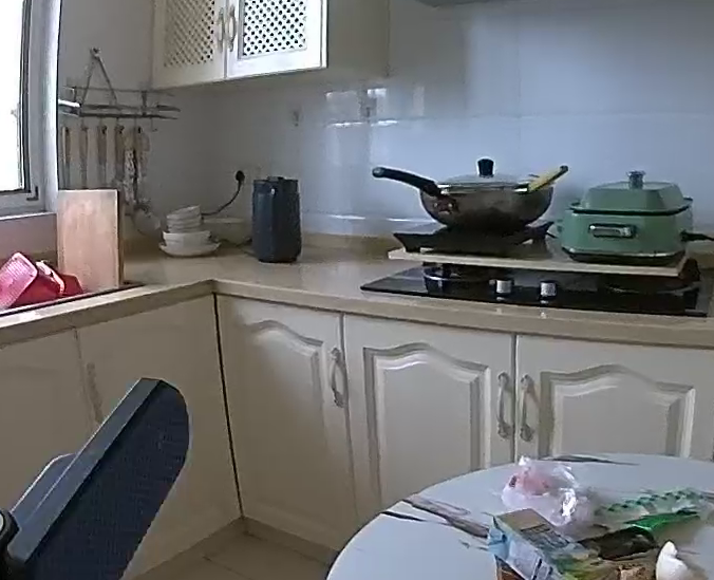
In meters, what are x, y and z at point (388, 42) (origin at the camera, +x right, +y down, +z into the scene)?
(0.089, -0.795, 2.003)

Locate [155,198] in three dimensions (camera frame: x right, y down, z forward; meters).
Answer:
(-0.733, -0.311, 2.269)

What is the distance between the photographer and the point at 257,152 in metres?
2.40

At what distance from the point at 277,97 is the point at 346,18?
0.57m

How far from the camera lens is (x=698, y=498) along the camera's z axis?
0.69 meters

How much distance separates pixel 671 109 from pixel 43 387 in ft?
5.70

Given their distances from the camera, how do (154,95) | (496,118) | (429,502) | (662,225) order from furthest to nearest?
(154,95) > (496,118) > (662,225) > (429,502)

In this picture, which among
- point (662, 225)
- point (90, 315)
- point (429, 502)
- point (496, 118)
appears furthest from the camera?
point (496, 118)

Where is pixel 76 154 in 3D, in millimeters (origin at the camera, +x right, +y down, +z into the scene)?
(-940, -411, 1988)

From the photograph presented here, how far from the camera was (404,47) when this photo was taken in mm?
1987

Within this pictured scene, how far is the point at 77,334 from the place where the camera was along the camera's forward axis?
4.766ft

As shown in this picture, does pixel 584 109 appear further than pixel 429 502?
Yes

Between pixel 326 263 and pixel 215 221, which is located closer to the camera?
pixel 326 263

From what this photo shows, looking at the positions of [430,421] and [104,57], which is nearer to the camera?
[430,421]

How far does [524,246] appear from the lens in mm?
1529

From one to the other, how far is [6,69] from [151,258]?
809mm

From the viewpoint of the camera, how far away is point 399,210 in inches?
82.60

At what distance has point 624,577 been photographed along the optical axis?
1.747ft

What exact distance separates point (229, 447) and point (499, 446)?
2.860 feet

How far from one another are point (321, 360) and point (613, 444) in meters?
0.73

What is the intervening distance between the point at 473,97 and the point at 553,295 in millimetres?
774

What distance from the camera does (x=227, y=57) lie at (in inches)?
77.91

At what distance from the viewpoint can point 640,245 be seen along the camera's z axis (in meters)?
1.25
